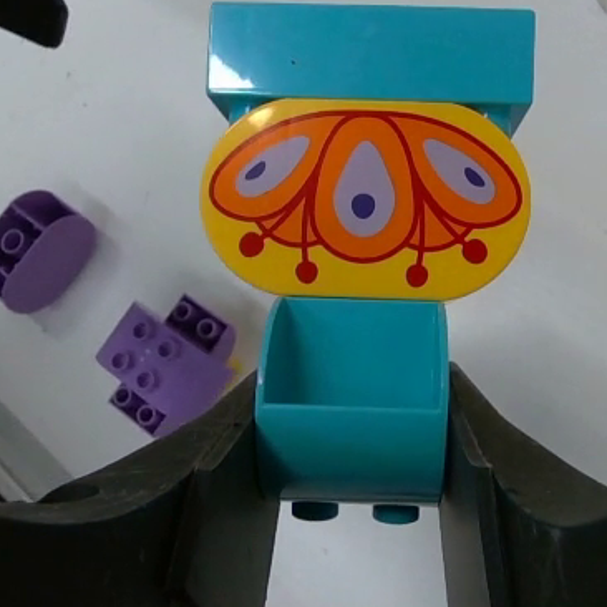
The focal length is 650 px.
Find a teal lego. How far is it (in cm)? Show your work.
Pixel: (425, 55)
Edge pixels: (209, 59), (533, 72)
Size in the image = √((533 − 209)² + (72 − 59)²) = 324 px
Physical size ≈ 6.2 cm
Distance from the camera = focal length × physical size ÷ size in the image = 650 × 6.2 ÷ 324 = 12.4 cm
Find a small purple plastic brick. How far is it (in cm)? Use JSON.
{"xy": [37, 246], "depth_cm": 33.6}
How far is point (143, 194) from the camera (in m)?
0.381
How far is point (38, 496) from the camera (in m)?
0.344
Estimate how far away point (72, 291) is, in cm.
37.3
